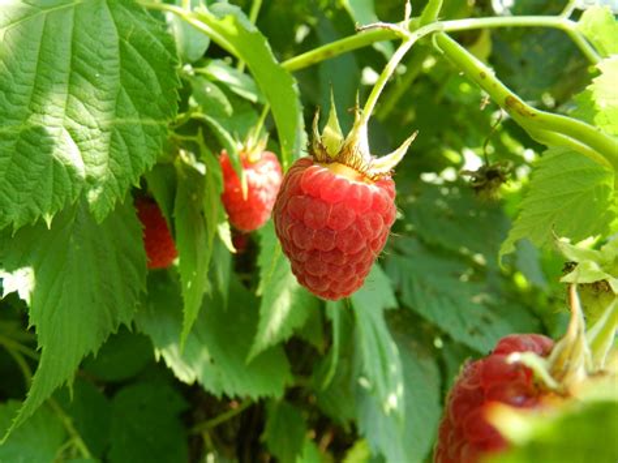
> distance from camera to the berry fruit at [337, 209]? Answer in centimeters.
23.9 centimeters.
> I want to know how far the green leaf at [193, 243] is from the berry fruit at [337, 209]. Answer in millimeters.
57 millimeters.
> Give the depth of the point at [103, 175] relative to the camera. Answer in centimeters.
25.4 centimeters.
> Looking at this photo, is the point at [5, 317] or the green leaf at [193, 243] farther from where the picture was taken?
The point at [5, 317].
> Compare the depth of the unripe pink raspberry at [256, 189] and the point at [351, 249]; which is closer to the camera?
The point at [351, 249].
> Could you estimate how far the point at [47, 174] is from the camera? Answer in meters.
0.250 meters.
